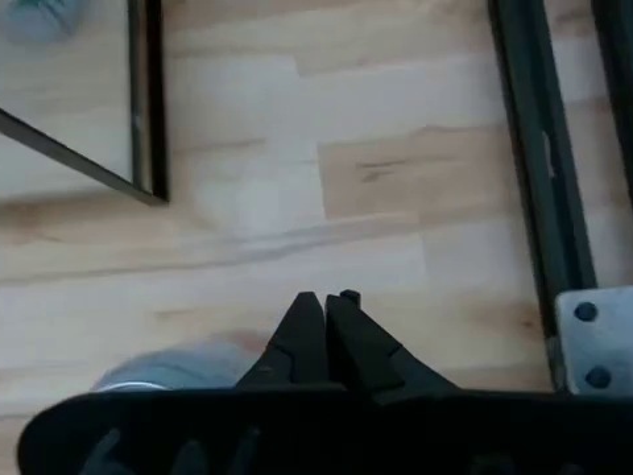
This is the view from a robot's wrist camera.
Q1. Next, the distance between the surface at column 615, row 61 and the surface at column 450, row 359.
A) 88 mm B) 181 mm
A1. B)

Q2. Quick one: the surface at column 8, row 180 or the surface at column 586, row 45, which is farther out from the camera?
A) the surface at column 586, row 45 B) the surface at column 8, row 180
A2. A)

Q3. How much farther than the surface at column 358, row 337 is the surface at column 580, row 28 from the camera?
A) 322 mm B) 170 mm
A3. B)

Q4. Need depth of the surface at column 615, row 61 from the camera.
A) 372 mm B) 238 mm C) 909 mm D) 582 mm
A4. B)

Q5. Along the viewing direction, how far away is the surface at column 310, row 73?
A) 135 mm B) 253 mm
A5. B)

